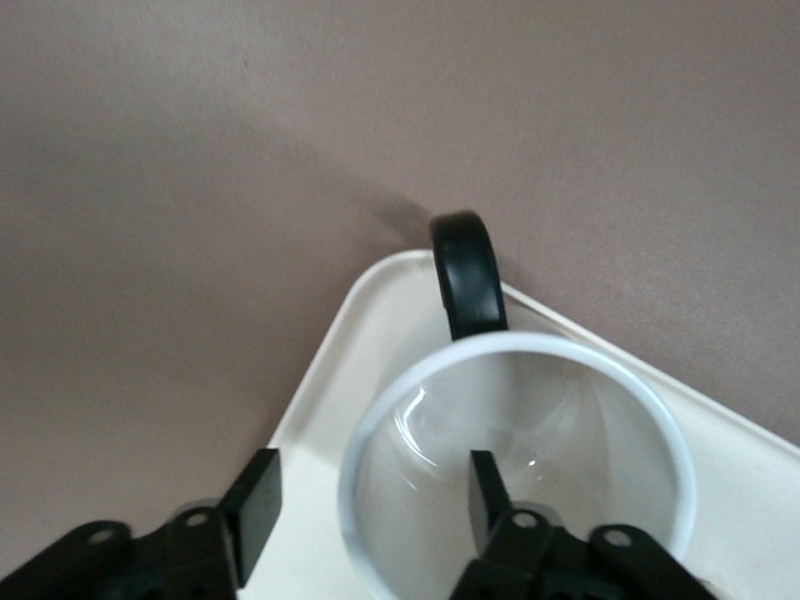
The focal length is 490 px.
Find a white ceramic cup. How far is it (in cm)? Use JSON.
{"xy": [588, 444], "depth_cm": 18.6}
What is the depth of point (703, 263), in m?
0.197
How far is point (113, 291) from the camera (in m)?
0.209
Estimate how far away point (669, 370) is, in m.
0.205
